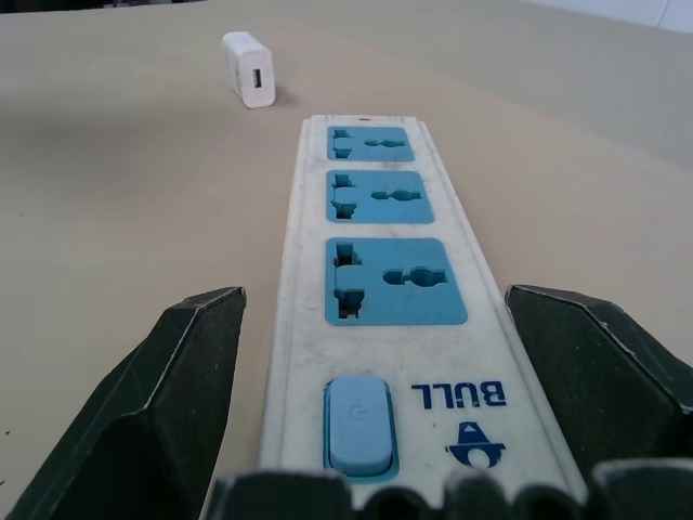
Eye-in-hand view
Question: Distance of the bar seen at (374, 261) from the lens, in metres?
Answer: 0.107 m.

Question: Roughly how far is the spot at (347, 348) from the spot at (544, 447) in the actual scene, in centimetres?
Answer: 3.9 cm.

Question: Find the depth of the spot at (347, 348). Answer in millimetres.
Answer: 87 mm.

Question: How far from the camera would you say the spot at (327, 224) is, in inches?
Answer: 4.7 in.

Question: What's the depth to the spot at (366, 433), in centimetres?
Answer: 7.1 cm.

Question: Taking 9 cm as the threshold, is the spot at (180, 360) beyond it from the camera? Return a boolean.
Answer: False

